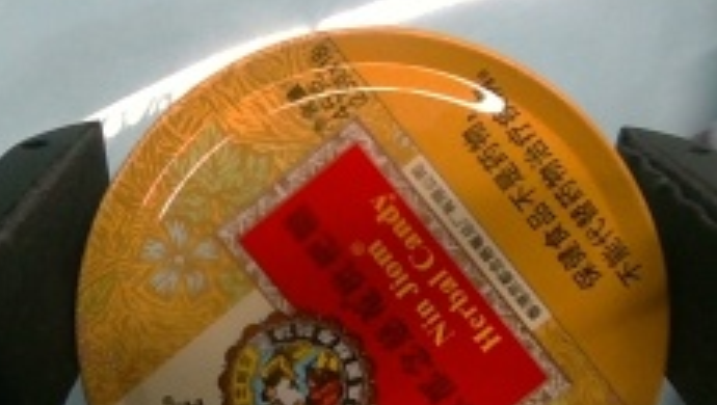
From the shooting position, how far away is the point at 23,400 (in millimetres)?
68

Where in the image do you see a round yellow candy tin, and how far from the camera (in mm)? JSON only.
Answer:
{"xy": [369, 325], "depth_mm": 72}

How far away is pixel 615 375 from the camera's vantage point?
7.5cm

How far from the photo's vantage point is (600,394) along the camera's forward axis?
0.075 m

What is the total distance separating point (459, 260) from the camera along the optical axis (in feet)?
0.239

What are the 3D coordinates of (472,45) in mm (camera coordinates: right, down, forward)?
(12, -16, 73)

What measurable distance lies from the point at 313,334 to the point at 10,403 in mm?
32

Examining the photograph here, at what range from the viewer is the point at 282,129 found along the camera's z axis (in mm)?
71

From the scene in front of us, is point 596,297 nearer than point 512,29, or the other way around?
point 596,297

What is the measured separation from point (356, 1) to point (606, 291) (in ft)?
0.220

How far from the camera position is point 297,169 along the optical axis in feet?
0.234

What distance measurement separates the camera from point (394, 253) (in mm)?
72

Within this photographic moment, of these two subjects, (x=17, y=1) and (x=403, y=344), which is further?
(x=17, y=1)

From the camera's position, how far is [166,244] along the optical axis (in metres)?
0.071

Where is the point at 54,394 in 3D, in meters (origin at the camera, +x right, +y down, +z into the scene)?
(-0.035, 0.022, 0.075)

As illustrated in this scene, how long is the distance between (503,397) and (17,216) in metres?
0.055

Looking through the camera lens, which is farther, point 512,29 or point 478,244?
point 512,29

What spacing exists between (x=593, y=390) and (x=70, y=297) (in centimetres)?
6.1
